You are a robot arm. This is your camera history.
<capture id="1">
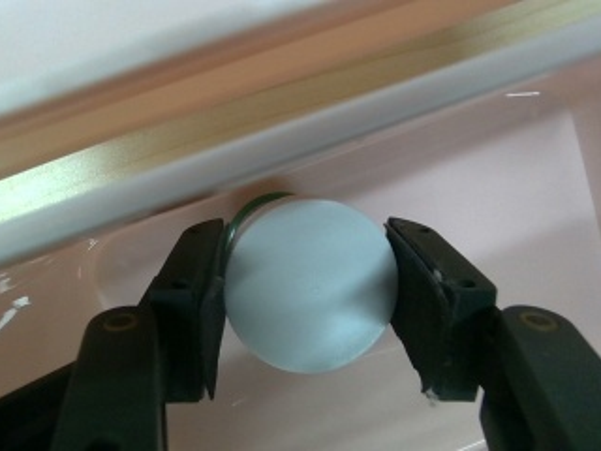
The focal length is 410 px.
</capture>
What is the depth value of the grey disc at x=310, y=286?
Somewhere near 9.1 cm.

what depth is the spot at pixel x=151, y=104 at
13.9 cm or so.

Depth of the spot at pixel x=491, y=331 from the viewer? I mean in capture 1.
About 7.5 cm from the camera.

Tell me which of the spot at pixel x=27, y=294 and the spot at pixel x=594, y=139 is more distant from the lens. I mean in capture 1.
That's the spot at pixel x=594, y=139.

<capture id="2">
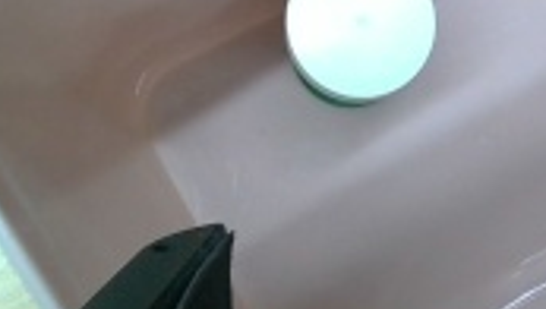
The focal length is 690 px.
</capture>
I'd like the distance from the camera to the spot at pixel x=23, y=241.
The spot at pixel x=23, y=241 sits about 11.8 cm away.

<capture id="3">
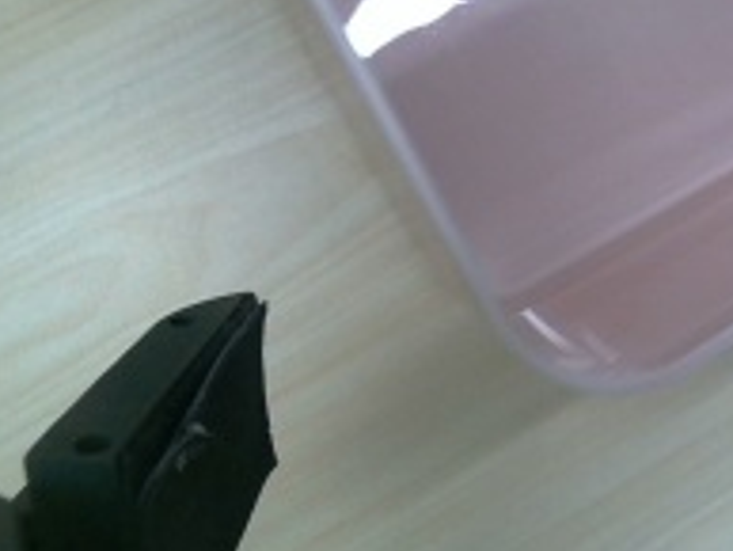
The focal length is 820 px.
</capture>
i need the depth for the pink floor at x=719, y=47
It's about 26.0 cm away.

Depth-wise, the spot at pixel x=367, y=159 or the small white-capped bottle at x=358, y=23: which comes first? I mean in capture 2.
the small white-capped bottle at x=358, y=23

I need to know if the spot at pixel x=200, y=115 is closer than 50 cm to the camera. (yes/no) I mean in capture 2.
yes

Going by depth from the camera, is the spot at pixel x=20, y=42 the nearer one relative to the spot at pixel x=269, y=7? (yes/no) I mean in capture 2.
yes

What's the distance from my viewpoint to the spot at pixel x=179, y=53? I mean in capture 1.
Maybe 14.1 cm.

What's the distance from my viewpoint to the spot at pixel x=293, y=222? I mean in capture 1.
9.0 cm.

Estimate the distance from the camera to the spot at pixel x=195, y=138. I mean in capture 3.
Approximately 25.7 cm.

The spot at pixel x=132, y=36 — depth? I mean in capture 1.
It's roughly 13.9 cm from the lens.

